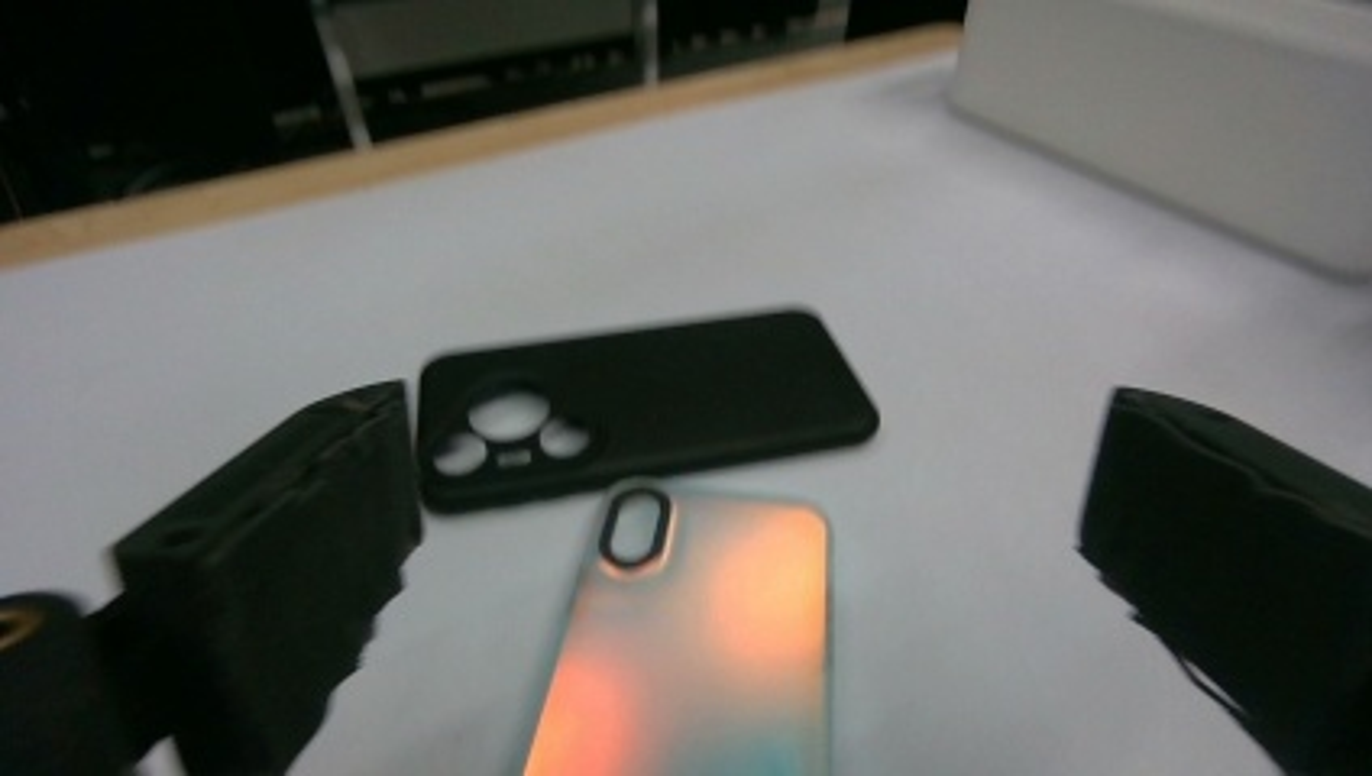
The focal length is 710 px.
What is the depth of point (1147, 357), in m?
0.300
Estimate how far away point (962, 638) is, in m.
0.204
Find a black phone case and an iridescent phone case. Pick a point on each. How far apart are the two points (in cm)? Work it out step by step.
Black phone case: at (707, 396), depth ≈ 26.2 cm
Iridescent phone case: at (687, 690), depth ≈ 18.7 cm
Difference across the image ≈ 7.8 cm
Depth difference = 26.2 − 18.7 = 7.5 cm
Total distance = √(difference across the image² + depth difference²) = √(7.8² + 7.5²) = 10.8 cm
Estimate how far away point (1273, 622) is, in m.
0.066
